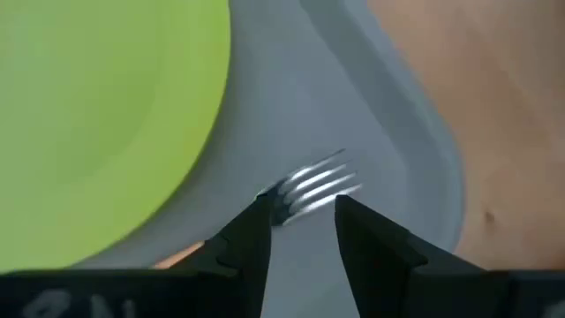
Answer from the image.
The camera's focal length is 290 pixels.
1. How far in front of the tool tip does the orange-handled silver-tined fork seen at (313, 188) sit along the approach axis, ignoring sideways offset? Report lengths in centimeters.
5.0 centimeters
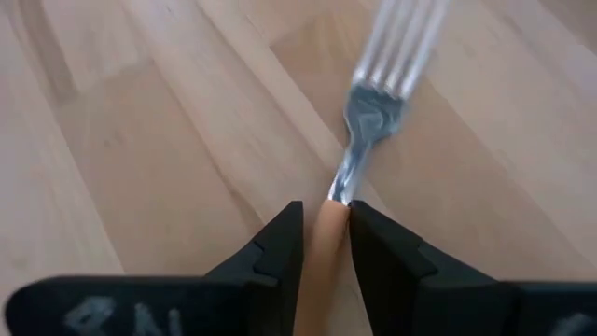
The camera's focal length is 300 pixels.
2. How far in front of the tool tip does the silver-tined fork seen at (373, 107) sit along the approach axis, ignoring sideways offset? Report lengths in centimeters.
1.0 centimeters
